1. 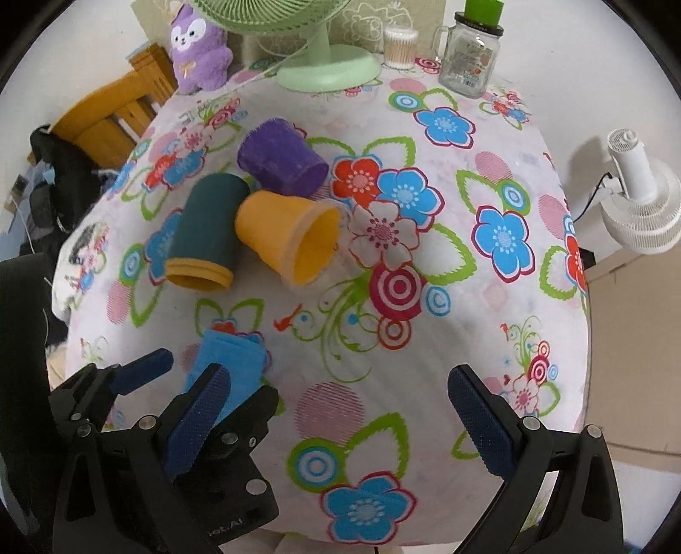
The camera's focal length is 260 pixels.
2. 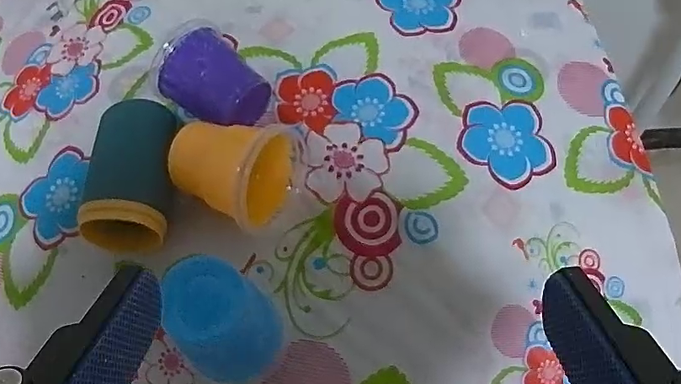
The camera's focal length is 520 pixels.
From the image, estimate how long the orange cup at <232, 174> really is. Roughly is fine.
91 mm
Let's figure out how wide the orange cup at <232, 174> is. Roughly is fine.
62 mm
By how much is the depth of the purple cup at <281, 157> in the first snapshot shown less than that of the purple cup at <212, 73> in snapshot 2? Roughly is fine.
177 mm
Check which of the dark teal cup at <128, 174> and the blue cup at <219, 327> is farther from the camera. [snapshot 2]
the dark teal cup
